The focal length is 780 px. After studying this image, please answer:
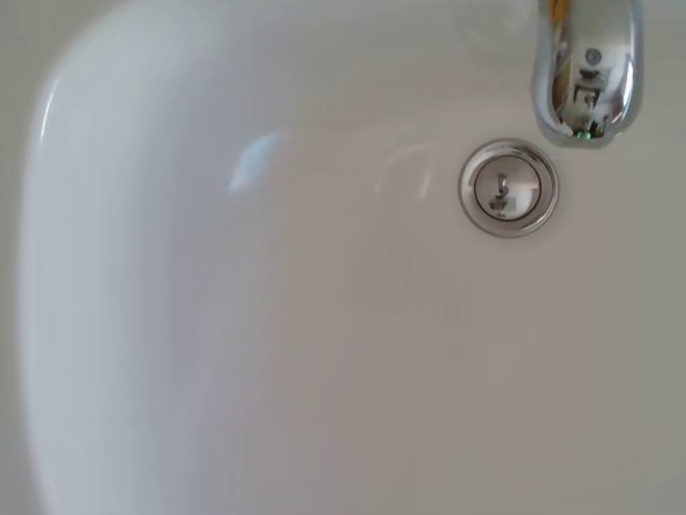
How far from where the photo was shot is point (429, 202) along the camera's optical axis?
0.43 m

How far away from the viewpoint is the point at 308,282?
0.43m

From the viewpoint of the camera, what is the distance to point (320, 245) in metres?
0.43

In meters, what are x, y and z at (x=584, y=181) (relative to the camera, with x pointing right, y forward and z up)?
(0.134, 0.429, 0.042)

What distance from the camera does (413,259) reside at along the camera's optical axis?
1.414ft

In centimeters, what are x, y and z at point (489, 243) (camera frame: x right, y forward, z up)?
(8.1, 42.9, 0.8)

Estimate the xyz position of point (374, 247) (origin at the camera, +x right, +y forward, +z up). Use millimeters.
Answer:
(18, 432, 5)

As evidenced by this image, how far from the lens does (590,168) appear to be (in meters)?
0.43

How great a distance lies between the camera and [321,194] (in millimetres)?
434

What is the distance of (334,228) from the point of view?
0.43 meters

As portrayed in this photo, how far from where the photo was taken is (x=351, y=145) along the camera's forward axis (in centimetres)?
43.4

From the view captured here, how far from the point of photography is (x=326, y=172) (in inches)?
17.08
